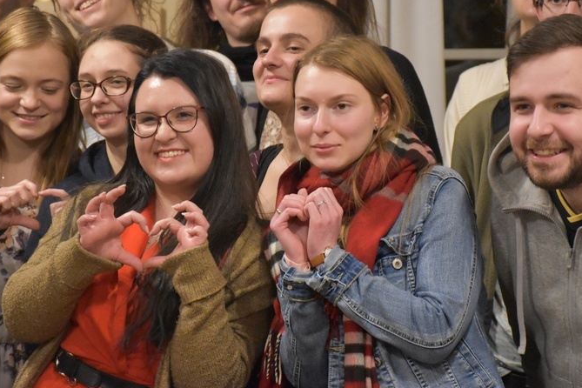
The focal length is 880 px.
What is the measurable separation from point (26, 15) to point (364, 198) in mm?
1354

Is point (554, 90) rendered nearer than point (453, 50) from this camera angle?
Yes

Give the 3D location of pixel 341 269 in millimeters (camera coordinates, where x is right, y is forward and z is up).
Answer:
(113, 1974, -169)

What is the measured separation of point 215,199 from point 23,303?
21.6 inches

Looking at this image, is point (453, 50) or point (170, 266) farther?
point (453, 50)

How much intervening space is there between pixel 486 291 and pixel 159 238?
95 cm

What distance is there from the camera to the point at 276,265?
221 cm

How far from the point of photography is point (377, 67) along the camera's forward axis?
7.14 ft

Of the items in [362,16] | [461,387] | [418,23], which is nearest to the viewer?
[461,387]

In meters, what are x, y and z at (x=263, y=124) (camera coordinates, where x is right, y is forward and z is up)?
(-0.09, 2.94, 0.23)

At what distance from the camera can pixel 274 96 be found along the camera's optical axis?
2.55m

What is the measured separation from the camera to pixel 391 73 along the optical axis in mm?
2203

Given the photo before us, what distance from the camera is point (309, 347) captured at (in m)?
2.05

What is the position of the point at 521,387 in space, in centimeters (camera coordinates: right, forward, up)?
(67, 254, -56)

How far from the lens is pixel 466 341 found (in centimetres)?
203

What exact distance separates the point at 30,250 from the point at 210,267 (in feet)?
2.23

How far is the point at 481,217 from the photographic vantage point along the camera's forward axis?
102 inches

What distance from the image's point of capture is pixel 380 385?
6.59 ft

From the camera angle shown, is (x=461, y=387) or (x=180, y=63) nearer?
(x=461, y=387)

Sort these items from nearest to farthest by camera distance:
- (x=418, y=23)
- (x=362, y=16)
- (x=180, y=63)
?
(x=180, y=63), (x=362, y=16), (x=418, y=23)

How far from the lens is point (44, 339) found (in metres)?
2.27

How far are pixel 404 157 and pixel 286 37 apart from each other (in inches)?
25.7

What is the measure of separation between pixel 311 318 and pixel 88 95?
3.55 ft
